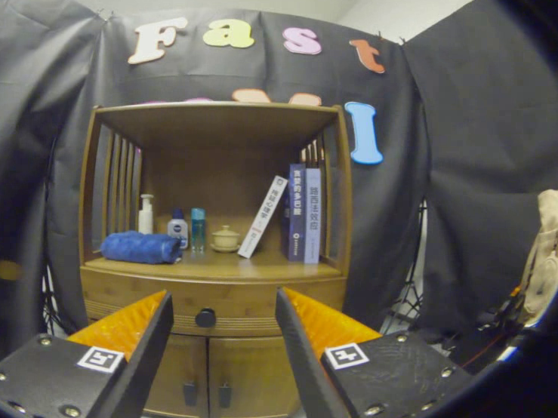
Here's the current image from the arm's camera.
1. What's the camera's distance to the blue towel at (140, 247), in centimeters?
45.6 centimeters, roughly.
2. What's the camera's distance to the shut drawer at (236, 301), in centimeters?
41.7 centimeters, roughly.
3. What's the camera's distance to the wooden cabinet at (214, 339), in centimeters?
40.4 centimeters, roughly.
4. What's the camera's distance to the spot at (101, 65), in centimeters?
64.2 centimeters, roughly.
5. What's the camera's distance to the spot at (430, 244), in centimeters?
103.4 centimeters, roughly.
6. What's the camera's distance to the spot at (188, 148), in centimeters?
74.7 centimeters, roughly.
